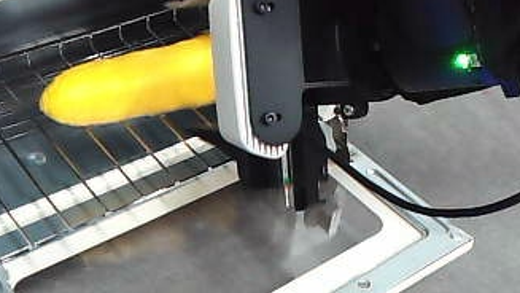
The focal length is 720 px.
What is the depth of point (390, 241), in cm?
44.5
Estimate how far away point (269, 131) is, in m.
0.29
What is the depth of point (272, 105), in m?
0.29
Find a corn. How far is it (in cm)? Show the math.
Location: (162, 80)
Edge pixels: (120, 56), (134, 116)
Apparent size = sqrt((134 - 120)^2 + (116 - 56)^2) = 62 px
Physical size: about 2.9 cm
Distance from the camera = focal length * physical size / apparent size = 720 * 2.9 / 62 = 33.7 cm
